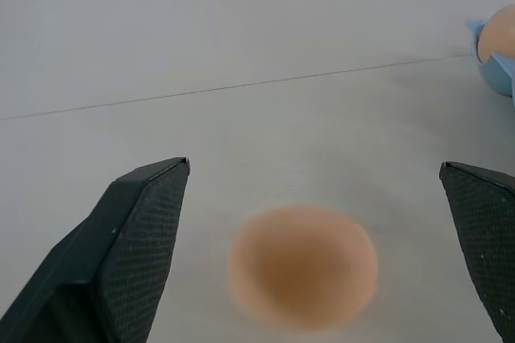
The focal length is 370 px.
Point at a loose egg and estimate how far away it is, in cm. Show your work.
Position in the image: (302, 268)
Edge pixels: (229, 268), (377, 268)
Size in the image = 377 - 229 = 148 px
Actual size ~ 5.0 cm
Distance = focal length * actual size / size in the image = 370 * 5.0 / 148 = 12.5 cm
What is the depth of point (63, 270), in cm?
5.7
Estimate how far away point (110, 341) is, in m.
0.06
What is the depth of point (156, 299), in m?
0.08
